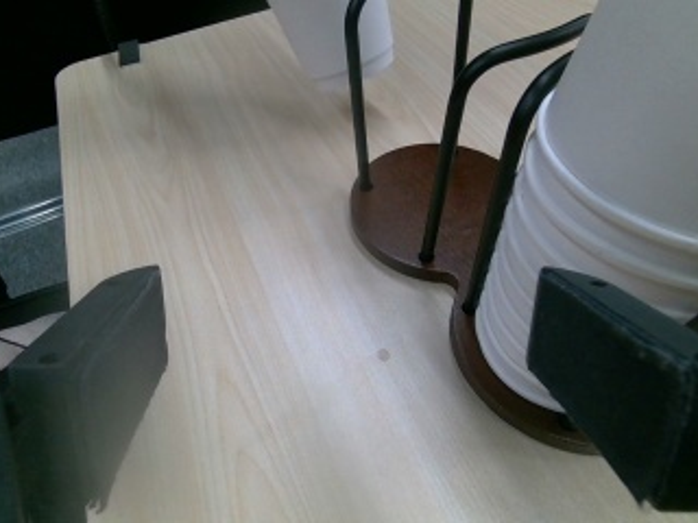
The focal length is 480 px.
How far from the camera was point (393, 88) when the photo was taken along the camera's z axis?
38.6 cm

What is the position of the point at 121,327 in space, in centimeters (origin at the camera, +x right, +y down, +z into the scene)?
(-3.8, 1.1, 7.5)

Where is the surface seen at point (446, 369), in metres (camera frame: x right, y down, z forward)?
(0.046, 0.052, 0.235)

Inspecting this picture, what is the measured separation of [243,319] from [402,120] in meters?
0.20

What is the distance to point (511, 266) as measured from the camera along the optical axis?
181 millimetres

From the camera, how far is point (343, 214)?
0.986 feet

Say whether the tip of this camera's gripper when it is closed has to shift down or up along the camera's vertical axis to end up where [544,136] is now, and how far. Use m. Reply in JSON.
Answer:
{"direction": "up", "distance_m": 0.044}

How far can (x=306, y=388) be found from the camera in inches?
9.03

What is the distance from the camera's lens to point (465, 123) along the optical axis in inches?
13.92

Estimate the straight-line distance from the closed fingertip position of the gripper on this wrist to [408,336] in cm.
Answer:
14.1

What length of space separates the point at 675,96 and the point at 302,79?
335 mm

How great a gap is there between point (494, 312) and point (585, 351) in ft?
0.40

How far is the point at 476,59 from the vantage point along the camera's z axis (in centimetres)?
17.3

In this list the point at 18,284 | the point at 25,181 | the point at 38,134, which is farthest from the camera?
the point at 38,134

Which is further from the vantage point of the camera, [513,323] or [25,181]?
[25,181]

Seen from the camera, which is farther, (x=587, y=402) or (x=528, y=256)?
(x=528, y=256)

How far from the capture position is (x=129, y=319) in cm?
7.8

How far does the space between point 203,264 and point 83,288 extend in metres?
0.07

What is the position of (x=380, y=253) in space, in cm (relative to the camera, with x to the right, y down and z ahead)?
(1.7, -0.4, 26.9)

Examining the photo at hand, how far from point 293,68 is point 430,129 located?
145mm

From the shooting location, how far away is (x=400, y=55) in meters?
0.42

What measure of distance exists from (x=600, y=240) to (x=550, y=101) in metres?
0.05

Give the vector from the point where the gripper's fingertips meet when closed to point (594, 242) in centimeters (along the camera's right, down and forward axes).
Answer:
(6.9, -1.1, 2.5)

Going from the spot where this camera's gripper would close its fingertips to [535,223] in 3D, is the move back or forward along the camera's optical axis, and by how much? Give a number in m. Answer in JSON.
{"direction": "forward", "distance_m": 0.046}

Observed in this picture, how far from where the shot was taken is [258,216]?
0.992ft

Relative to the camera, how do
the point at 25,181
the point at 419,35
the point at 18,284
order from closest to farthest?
the point at 419,35 → the point at 18,284 → the point at 25,181
